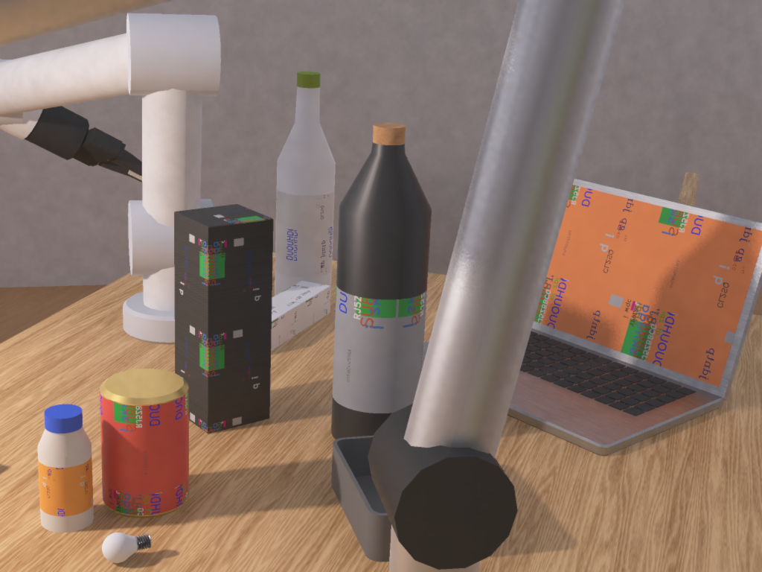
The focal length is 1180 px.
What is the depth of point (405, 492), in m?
0.72
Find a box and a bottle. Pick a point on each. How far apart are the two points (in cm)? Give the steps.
Box: at (224, 313), depth: about 114.2 cm
Bottle: at (65, 471), depth: about 95.7 cm
Gap in the image plane: about 16.1 cm
Depth gap = 114.2 - 95.7 = 18.5 cm
Straight-line distance = sqrt(gap in the image plane^2 + depth gap^2) = sqrt(16.1^2 + 18.5^2) = 24.5 cm
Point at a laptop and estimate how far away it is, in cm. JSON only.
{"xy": [637, 318], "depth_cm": 137.7}
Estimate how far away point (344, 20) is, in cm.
394.1
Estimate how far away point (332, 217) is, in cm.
155.3
